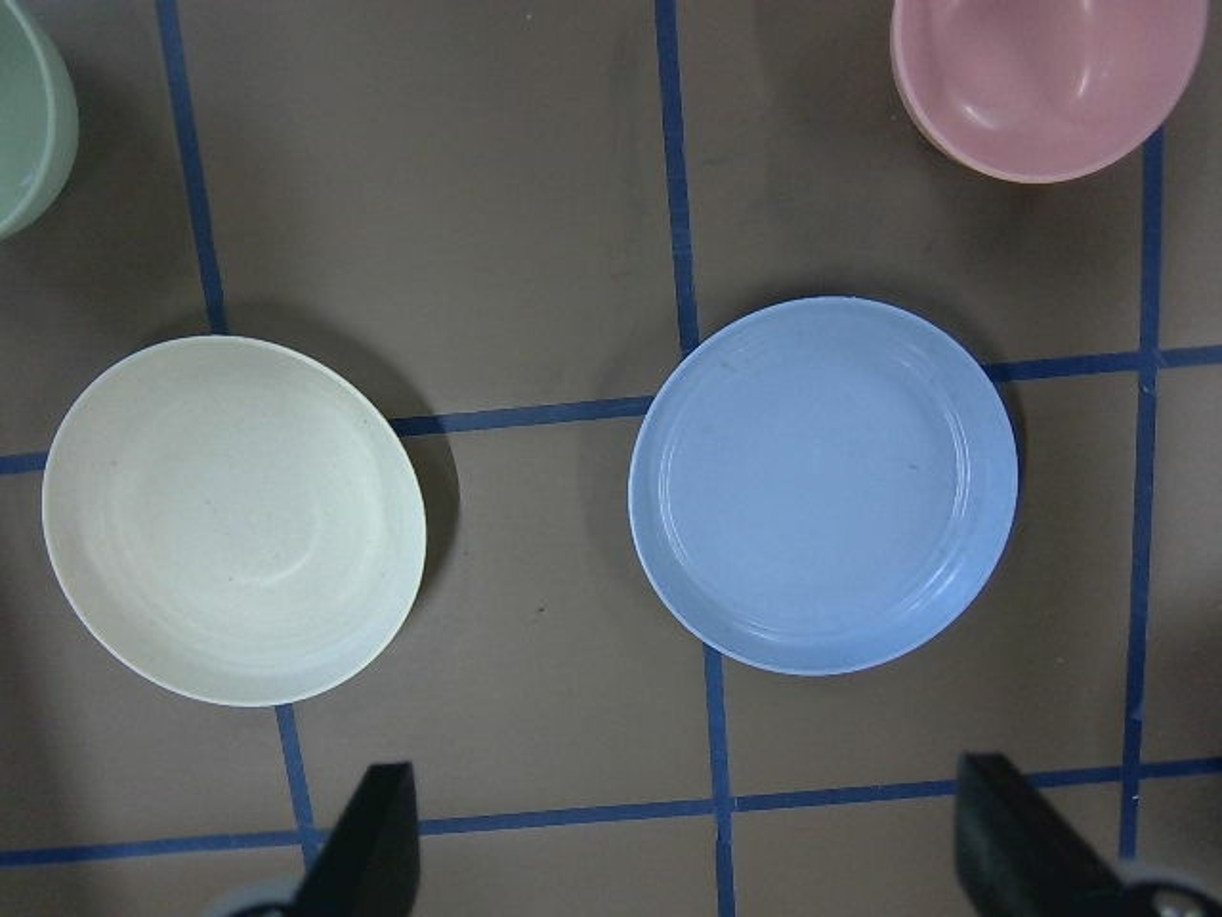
Query: Could you tell me the width of the blue plate at [825, 476]?
Result: 20.2 cm
